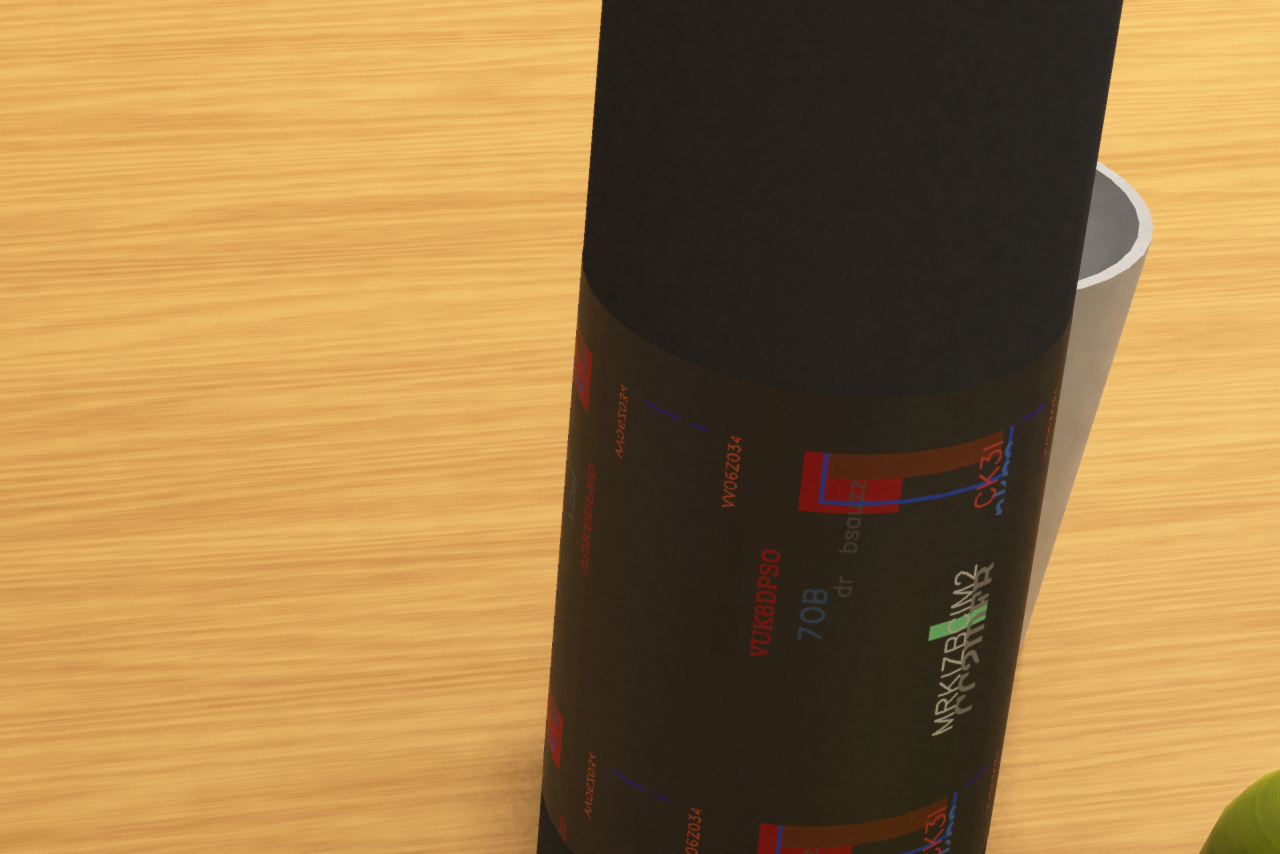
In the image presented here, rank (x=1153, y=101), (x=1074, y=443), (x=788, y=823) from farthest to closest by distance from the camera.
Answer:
(x=1153, y=101) → (x=1074, y=443) → (x=788, y=823)

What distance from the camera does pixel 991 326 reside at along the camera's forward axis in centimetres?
55.7

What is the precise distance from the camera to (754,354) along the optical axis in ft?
1.82

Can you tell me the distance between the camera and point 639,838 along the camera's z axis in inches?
24.10

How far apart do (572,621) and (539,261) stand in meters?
0.32

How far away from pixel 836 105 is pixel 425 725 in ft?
0.80

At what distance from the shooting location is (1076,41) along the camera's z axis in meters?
0.54

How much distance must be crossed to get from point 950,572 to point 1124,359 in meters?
0.33

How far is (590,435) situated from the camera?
0.59 meters

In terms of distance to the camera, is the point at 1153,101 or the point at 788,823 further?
the point at 1153,101

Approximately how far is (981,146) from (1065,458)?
0.21 metres

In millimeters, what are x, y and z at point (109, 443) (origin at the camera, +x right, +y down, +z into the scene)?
(-131, 4, 822)

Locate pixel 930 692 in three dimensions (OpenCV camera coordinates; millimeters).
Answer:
(52, 47, 594)

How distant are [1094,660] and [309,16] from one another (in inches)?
15.77

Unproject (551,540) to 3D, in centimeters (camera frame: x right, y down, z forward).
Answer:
(-2.1, 2.7, 79.9)

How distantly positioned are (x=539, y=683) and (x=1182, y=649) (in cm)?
15.4

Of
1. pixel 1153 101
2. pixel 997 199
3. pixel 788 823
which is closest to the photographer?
pixel 997 199

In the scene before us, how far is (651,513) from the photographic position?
0.58 meters

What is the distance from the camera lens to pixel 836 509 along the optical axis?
56.6cm

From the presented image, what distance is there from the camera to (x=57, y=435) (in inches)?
32.44

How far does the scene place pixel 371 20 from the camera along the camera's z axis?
3.475 feet

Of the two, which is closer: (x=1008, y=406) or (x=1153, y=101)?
(x=1008, y=406)

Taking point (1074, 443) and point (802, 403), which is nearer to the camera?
point (802, 403)
